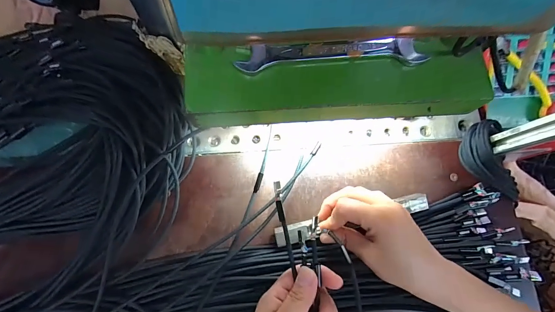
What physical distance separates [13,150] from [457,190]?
1.851ft

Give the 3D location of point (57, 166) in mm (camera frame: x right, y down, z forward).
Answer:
(-229, 11, 293)

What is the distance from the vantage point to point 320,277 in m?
0.246

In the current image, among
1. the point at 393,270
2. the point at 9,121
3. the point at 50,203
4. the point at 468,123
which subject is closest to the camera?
the point at 393,270

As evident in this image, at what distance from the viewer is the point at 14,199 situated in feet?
0.942

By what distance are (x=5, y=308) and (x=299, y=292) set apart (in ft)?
0.916

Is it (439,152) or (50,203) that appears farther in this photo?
(439,152)

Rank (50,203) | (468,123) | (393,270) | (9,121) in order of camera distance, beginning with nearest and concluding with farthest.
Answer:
(393,270)
(50,203)
(9,121)
(468,123)

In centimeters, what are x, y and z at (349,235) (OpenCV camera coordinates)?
(7.2, 8.0, 28.2)

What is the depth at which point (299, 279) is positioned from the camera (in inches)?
9.66

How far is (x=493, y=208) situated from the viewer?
33.6 centimetres

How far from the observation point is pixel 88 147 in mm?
297

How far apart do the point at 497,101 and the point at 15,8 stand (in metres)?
1.313

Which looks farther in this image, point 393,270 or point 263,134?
point 263,134

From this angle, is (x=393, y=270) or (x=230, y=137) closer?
(x=393, y=270)

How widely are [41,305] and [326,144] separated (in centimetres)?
33.5

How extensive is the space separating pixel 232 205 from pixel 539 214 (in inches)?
25.37

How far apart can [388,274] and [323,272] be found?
0.062 meters

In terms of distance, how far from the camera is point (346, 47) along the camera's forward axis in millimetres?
230

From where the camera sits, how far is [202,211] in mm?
325

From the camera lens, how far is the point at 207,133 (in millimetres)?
348

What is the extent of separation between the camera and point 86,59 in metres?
0.320

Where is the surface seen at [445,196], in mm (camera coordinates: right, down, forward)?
(205, 49, 344)
